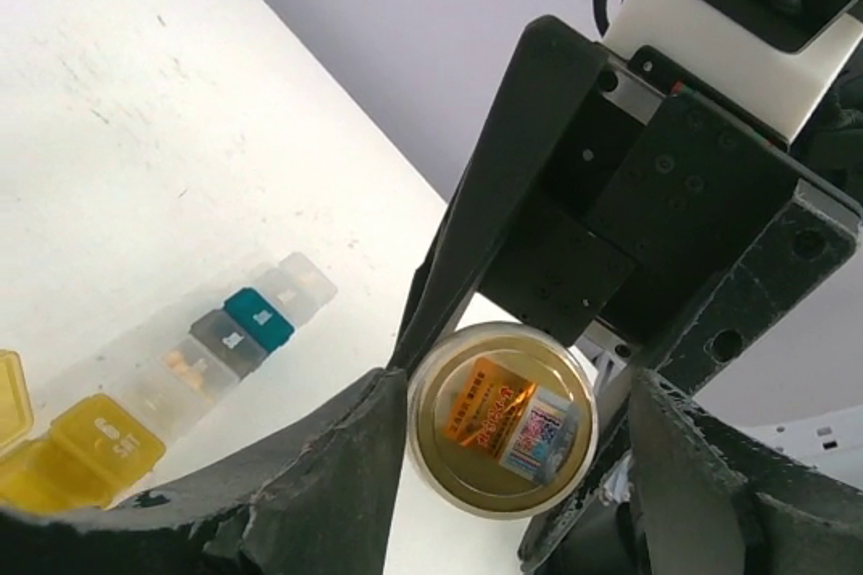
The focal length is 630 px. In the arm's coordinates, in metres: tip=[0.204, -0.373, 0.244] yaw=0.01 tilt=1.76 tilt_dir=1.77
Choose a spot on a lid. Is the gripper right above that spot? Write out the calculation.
Lid: pixel (503, 413)
Spot straight below the gripper: below the image
Error right in the image ≈ -0.007 m
Error up in the image ≈ -0.018 m, after correcting for the viewing angle (in raw pixels, the point is above the landing spot)
Image right, in the arm's axes = (cos(yaw), sin(yaw)) = (cos(0.01), sin(0.01)) = (1.000, 0.010)
Image up, in the arm's axes = (-sin(yaw), cos(yaw)) = (-0.010, 1.000)
Move = error right · image right + error up · image up = -0.007 · (1.000, 0.010) + (-0.018) · (-0.010, 1.000) = (-0.007, -0.018) m
Goal = tip + move = (0.204, -0.373) + (-0.007, -0.018) = (0.197, -0.391) m
Length of the move = √((-0.007)² + (-0.018)²) = 0.019 m
Lined up (within 0.02 m)? 0.019 < 0.02, so yes
